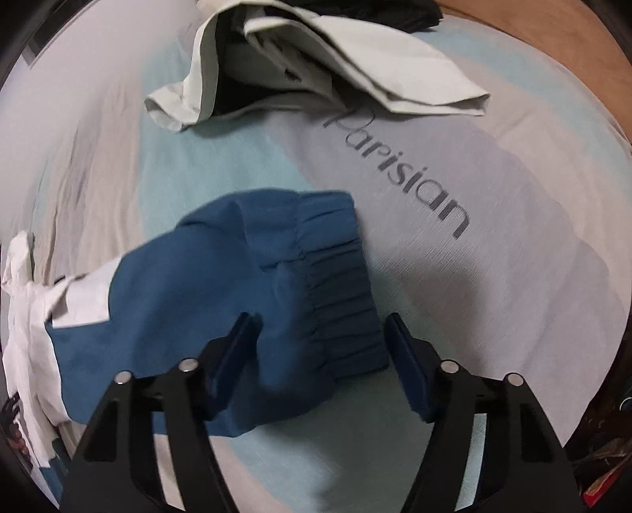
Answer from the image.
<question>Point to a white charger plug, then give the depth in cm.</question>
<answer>The camera can't see the white charger plug from here.</answer>
<question>Work out how far the gathered blue cuff at pixel (336, 284) is from the spot at (503, 200). Answer in a sentence.</question>
<answer>The segment joining the gathered blue cuff at pixel (336, 284) and the spot at (503, 200) has a length of 14.8cm.</answer>
<question>Given 8cm, is the printed woven bedsheet at pixel (494, 257) nearer the camera than that? Write 1 for yes and 0 for no.</question>
<answer>0</answer>
